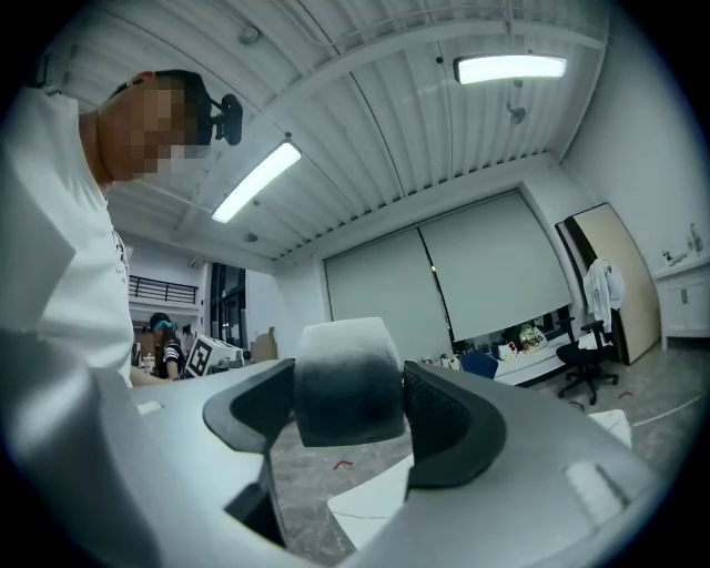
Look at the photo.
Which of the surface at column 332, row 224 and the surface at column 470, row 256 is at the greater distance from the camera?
surface at column 332, row 224
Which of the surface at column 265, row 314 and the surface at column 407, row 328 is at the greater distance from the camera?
surface at column 265, row 314
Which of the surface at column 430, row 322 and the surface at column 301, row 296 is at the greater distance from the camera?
surface at column 301, row 296
